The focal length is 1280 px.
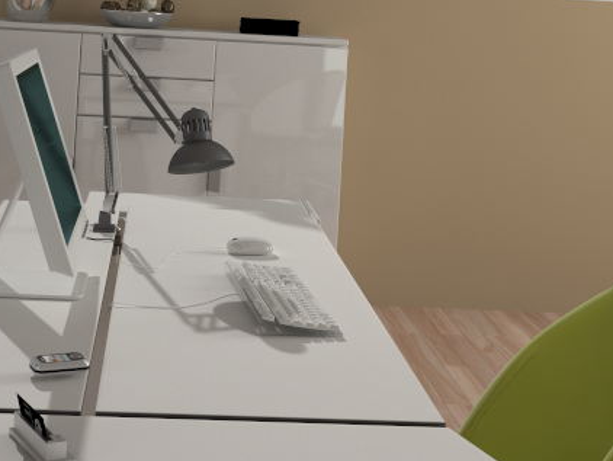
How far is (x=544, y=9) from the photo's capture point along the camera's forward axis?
5.29 metres

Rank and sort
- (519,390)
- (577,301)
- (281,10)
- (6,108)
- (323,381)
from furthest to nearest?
(577,301) → (281,10) → (519,390) → (6,108) → (323,381)

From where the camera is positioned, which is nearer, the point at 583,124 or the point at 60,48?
the point at 60,48

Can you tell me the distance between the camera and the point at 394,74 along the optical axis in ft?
17.3

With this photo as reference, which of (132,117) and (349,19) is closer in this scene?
(132,117)

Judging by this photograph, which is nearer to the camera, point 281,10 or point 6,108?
point 6,108

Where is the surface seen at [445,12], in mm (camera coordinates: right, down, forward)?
(577, -889, 5249)

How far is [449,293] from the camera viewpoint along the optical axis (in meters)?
5.48

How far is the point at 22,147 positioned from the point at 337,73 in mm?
2801

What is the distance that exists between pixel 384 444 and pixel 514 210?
12.4 ft

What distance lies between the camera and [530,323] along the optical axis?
17.5 ft

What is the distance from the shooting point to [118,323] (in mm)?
2245

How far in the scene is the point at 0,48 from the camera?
4.72 meters

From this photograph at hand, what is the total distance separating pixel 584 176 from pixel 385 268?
0.92 metres

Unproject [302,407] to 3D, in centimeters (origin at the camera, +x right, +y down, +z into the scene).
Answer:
(-1, 24, 188)

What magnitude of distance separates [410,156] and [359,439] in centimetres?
364

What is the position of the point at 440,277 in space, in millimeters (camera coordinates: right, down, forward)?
(553, 182, 5461)

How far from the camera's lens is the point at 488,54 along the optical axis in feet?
17.4

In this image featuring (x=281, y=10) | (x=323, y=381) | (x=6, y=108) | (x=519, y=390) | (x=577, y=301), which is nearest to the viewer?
(x=323, y=381)

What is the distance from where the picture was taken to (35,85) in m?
2.44

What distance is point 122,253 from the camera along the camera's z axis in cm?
279

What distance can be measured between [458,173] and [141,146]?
136 cm

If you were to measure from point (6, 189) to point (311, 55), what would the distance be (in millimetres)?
1249
